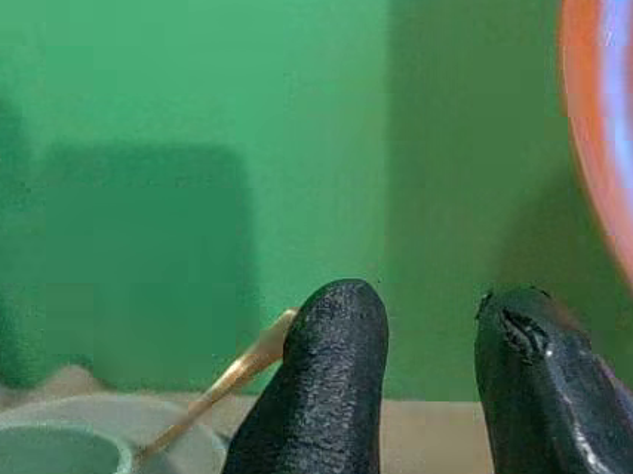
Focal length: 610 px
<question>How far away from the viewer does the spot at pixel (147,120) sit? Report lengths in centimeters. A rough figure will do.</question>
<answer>38 cm</answer>
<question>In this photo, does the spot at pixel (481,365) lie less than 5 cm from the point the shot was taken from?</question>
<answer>No</answer>
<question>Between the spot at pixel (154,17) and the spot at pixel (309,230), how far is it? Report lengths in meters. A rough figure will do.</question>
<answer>0.15 m</answer>
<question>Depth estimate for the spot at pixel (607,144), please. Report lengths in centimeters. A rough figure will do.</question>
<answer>18 cm</answer>
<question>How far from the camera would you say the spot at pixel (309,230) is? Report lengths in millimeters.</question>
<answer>392 mm</answer>
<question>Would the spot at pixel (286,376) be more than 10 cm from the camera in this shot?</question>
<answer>No</answer>
